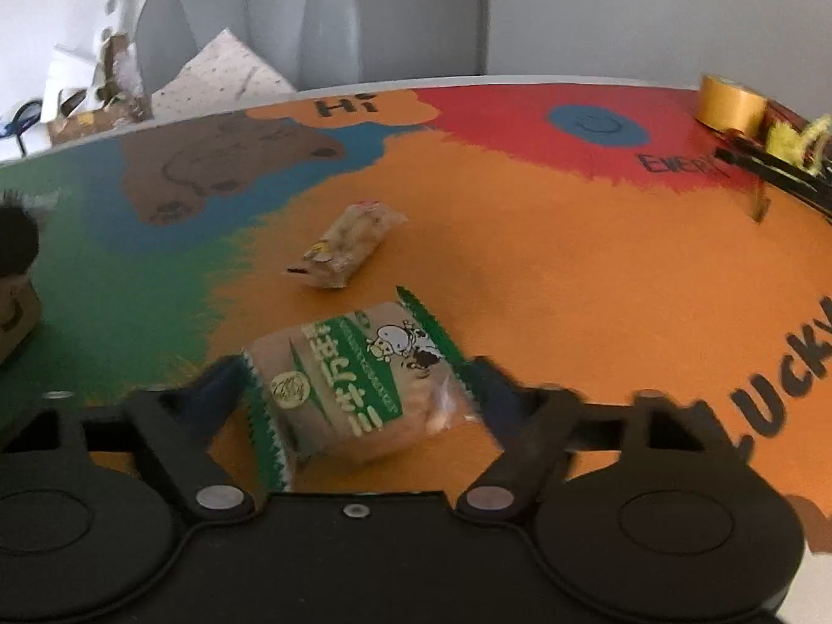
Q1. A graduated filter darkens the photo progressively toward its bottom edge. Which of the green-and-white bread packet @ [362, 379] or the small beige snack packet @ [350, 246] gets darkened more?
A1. The green-and-white bread packet

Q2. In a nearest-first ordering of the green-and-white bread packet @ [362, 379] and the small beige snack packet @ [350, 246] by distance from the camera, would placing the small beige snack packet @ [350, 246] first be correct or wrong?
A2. Wrong

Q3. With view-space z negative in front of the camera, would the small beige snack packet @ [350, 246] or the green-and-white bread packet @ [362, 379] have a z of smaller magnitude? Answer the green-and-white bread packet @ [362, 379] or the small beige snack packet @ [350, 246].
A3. The green-and-white bread packet

